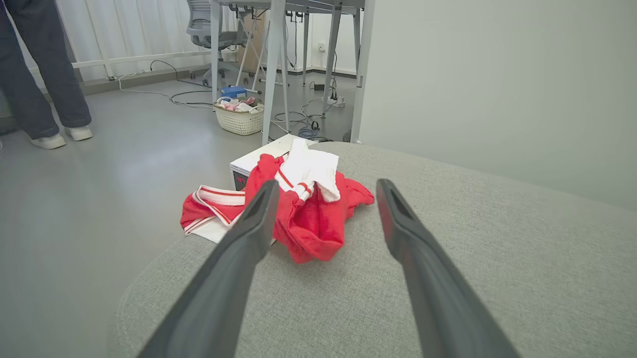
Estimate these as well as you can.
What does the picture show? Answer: Two dark gripper fingers point toward a crumpled red and white piece of clothing on a grey textured surface, with a desk, chair, cables, a filled basket and a person's legs behind.
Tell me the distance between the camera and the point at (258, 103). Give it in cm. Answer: 148.8
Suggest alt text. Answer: A gripper reaches toward a crumpled red and white garment on a grey surface in an office.
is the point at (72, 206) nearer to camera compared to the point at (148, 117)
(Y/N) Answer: Y.
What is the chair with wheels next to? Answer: The wheeled chair is next to a desk in the background.
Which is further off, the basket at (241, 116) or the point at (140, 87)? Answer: point at (140, 87)
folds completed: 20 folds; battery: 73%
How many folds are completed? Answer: 20 folds are completed.
